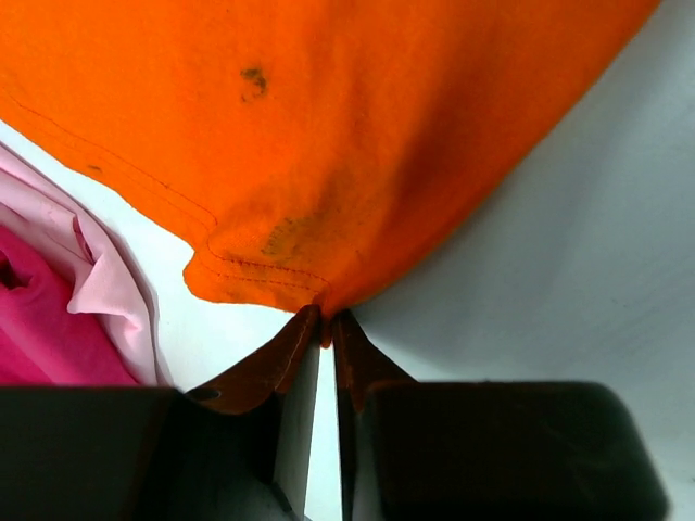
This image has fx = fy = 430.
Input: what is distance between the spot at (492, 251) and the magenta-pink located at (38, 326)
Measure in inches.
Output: 8.1in
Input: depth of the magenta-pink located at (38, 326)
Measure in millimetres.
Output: 197mm
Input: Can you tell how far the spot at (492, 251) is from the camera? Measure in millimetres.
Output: 103mm
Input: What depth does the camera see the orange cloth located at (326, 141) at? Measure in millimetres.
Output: 106mm
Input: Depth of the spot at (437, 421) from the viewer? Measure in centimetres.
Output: 3.7cm
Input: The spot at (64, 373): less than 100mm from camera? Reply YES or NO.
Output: NO
